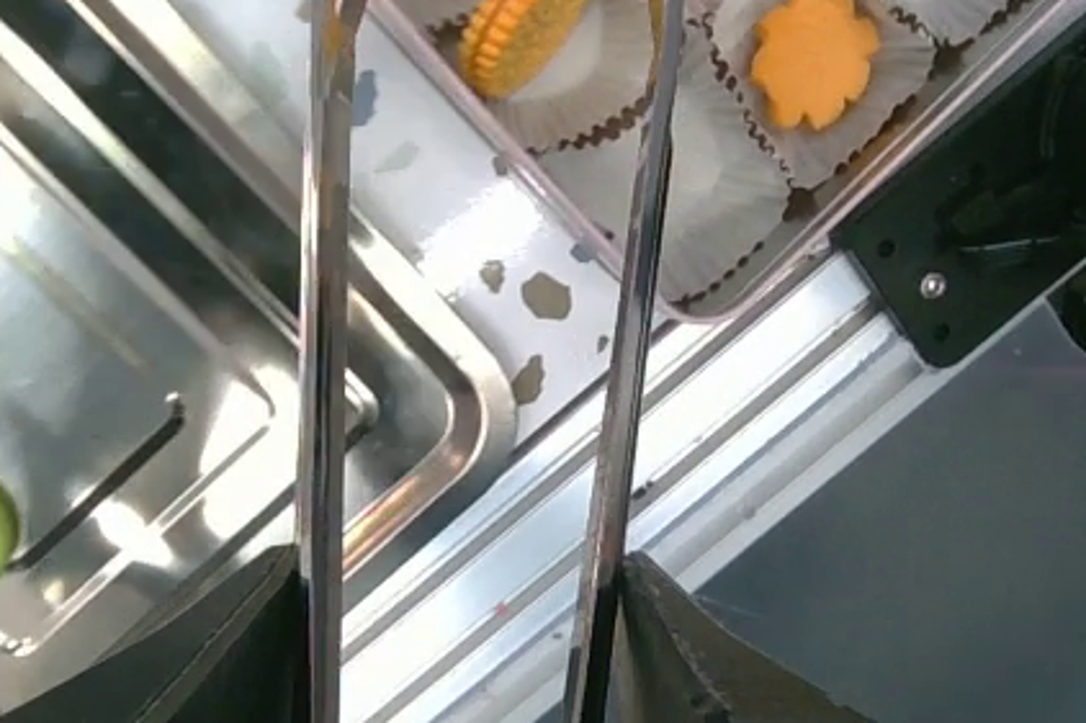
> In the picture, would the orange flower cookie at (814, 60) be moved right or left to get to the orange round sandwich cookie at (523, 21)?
left
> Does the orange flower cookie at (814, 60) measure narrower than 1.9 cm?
no
